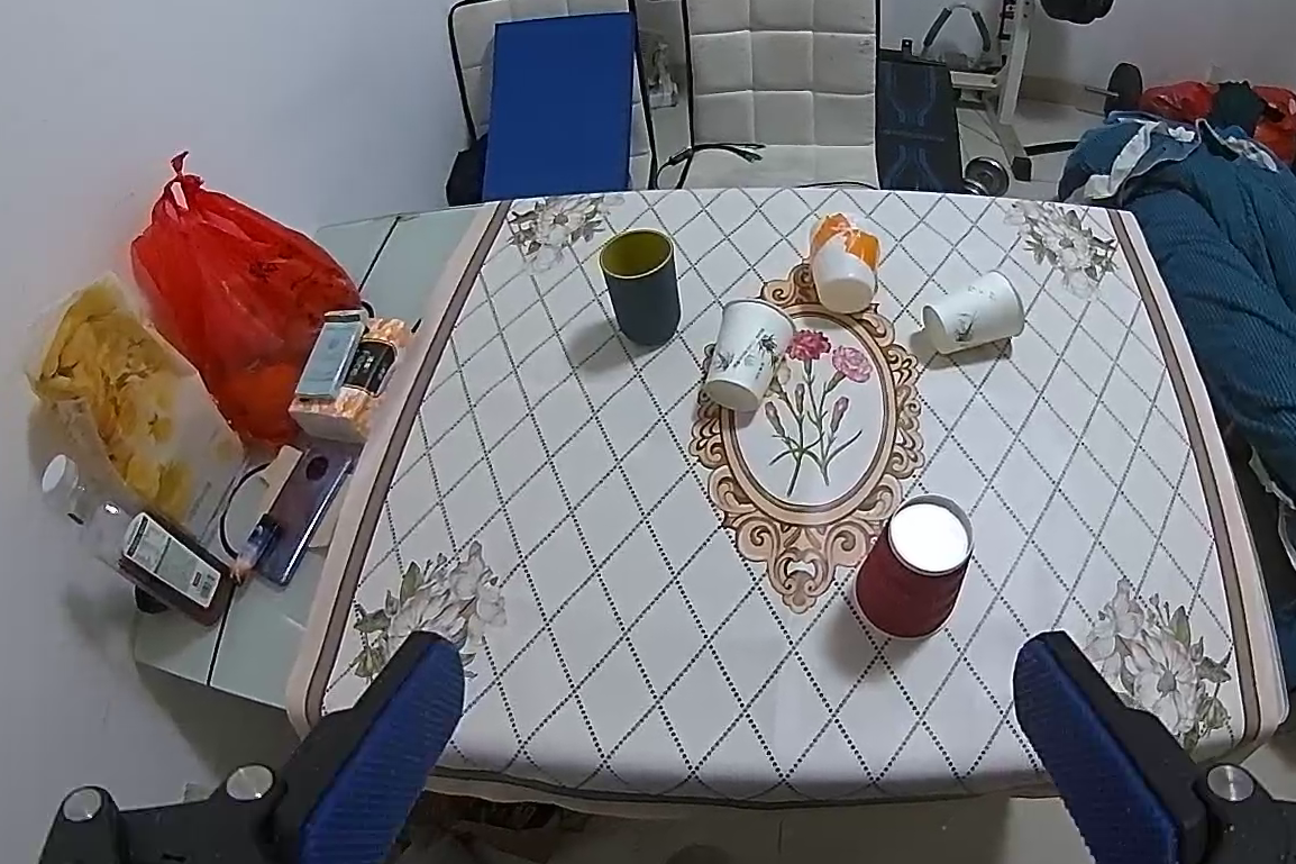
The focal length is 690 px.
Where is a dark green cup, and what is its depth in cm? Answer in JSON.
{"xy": [639, 258], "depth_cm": 66.7}
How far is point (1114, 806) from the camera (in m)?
0.078
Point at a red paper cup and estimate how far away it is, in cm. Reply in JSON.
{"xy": [907, 583], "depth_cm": 45.9}
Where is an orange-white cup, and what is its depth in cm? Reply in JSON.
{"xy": [845, 243], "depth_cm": 68.3}
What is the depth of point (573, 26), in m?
1.177
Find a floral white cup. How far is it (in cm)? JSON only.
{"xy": [751, 335], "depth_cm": 62.7}
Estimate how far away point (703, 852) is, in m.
1.029
